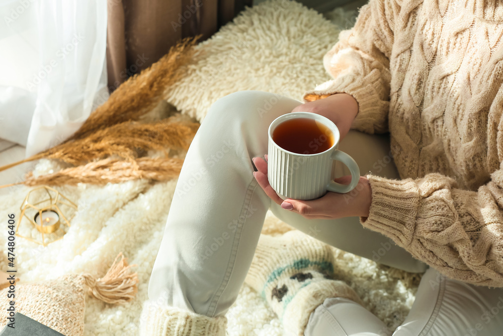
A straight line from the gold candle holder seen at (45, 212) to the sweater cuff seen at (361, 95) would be fifty-seven centimetres long.
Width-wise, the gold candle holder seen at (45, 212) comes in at nine centimetres.
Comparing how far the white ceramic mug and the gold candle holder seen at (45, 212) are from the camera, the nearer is the white ceramic mug.
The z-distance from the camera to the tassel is one hundred three centimetres.
